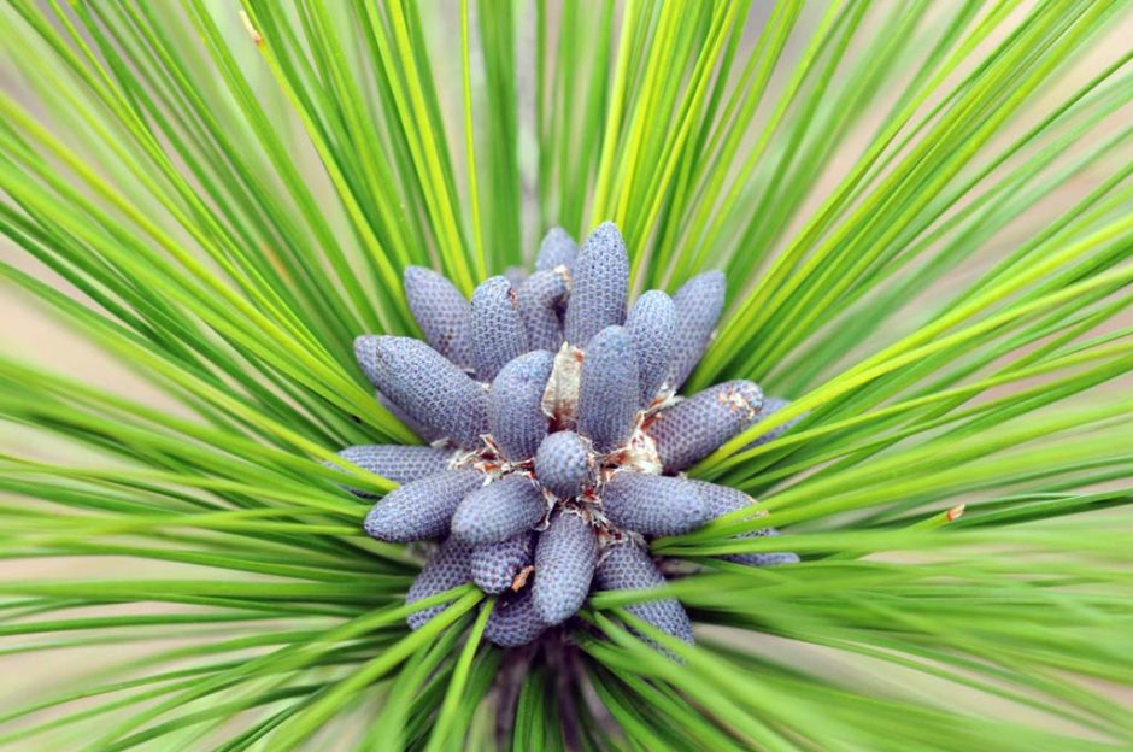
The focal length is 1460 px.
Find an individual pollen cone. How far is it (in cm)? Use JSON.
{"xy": [426, 386], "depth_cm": 20.3}
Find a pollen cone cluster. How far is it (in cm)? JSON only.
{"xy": [553, 433], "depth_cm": 20.7}
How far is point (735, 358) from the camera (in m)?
0.23
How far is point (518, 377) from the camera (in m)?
0.19
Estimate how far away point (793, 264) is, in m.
0.21
